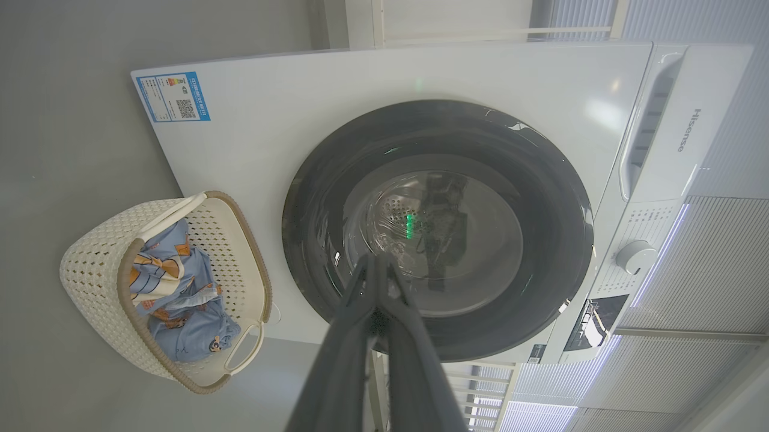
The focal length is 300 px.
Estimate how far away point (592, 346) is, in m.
0.556
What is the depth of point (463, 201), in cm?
47.0
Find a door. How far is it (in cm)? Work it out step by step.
Position in the image: (312, 227)
Edges: (294, 176), (584, 273)
Apparent size = √((584 − 294)² + (273 − 176)²) = 306 px
True size ≈ 43.0 cm
Depth = focal length × true size / apparent size = 300 × 43.0 / 306 = 42.2 cm
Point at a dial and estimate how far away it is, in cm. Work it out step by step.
Position in the image: (636, 256)
Edges: (625, 270), (648, 243)
Apparent size = √((648 − 625)² + (270 − 243)²) = 35 px
True size ≈ 5.1 cm
Depth = focal length × true size / apparent size = 300 × 5.1 / 35 = 43.7 cm
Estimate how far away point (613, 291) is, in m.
0.477
